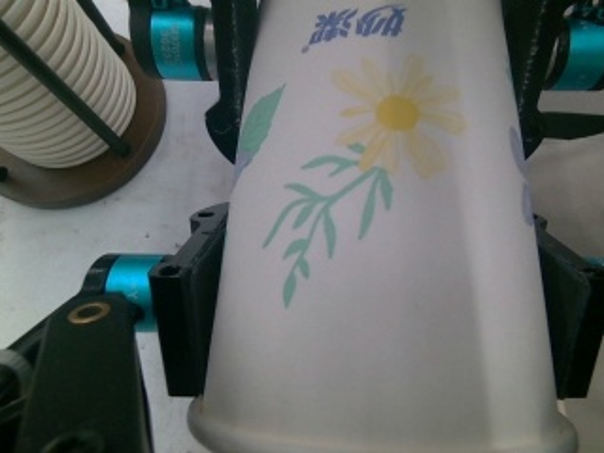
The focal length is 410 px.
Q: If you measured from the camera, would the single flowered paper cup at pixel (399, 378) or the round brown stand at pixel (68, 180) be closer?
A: single flowered paper cup
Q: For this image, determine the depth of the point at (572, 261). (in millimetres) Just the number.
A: 70
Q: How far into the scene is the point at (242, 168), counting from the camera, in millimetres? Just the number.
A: 63
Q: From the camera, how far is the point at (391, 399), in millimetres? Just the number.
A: 52
